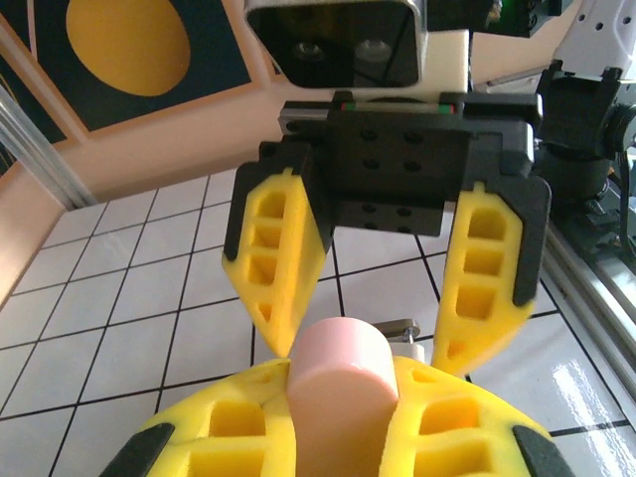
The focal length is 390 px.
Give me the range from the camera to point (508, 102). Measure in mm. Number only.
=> 132
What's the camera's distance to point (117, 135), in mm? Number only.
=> 703
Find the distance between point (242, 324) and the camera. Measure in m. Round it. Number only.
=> 0.44
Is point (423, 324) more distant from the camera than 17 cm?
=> yes
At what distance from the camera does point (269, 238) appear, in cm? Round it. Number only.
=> 14
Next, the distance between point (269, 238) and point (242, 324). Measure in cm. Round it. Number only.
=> 32
